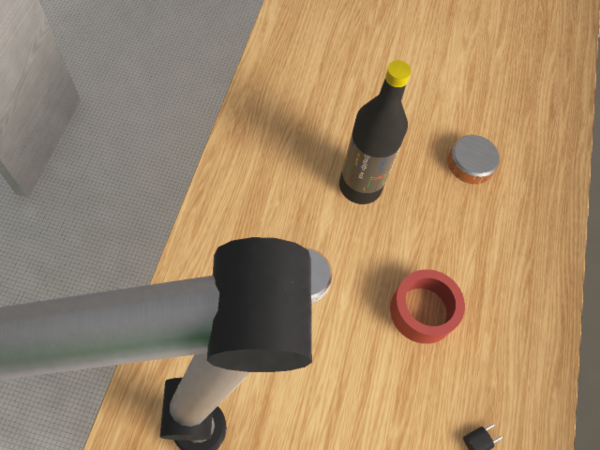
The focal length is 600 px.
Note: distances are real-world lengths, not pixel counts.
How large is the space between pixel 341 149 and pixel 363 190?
120 mm

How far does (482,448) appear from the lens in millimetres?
841

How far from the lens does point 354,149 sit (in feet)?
2.947

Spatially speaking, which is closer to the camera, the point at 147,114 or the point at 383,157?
the point at 383,157

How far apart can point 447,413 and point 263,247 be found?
26.05 inches

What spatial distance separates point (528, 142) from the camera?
109.8 centimetres

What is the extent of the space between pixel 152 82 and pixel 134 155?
1.007ft

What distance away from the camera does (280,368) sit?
338mm

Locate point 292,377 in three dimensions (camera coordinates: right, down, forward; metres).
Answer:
(-0.012, 0.225, 0.886)

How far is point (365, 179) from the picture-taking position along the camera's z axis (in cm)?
94.3

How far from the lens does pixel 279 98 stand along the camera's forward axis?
3.608 feet

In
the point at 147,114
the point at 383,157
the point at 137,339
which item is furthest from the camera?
the point at 147,114

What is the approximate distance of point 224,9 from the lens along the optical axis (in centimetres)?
230.1

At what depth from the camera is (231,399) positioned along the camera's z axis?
2.840 feet

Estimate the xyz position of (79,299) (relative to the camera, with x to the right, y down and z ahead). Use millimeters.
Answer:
(-126, 42, 341)

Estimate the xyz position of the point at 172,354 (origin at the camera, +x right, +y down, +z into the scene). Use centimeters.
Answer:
(-7.1, 7.2, 33.0)

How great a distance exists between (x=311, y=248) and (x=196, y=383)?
0.494 m

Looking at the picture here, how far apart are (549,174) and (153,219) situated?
1.237 m

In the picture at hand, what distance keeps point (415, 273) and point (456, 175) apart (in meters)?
0.226

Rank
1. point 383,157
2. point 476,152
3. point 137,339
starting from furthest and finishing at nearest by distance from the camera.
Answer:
point 476,152 > point 383,157 > point 137,339

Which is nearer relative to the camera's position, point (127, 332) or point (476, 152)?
point (127, 332)

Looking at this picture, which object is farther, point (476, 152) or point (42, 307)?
point (476, 152)

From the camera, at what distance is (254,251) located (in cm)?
31.9
